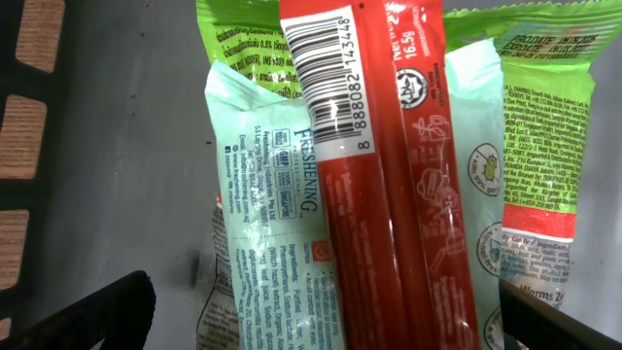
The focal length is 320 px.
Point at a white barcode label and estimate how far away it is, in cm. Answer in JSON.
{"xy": [321, 34], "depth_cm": 7.5}
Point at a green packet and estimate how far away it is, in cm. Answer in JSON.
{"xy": [245, 43], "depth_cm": 10.5}
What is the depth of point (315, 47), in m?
0.07
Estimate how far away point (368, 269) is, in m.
0.07
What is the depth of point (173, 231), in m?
0.13
